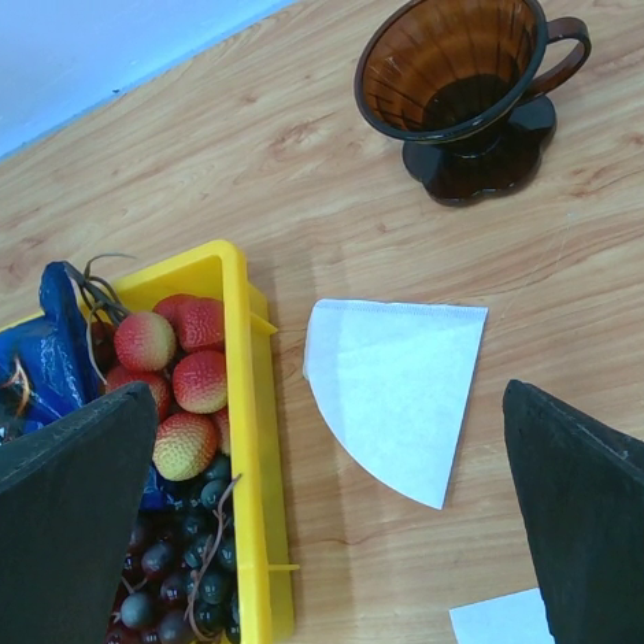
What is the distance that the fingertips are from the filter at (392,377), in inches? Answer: around 7.9 in
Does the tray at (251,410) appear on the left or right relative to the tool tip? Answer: left
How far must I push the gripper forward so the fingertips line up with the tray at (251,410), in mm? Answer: around 90 mm
